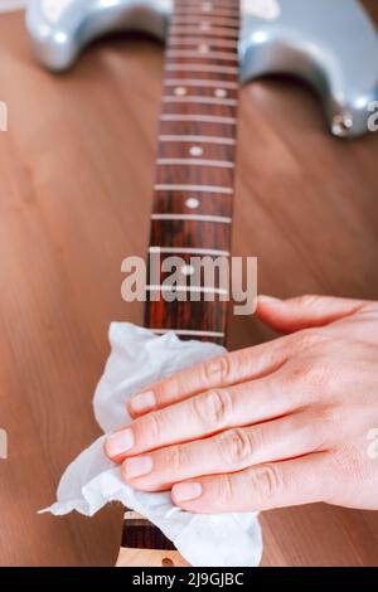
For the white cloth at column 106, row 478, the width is 11.7 cm.
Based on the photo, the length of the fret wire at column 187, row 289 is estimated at 4.4 cm.
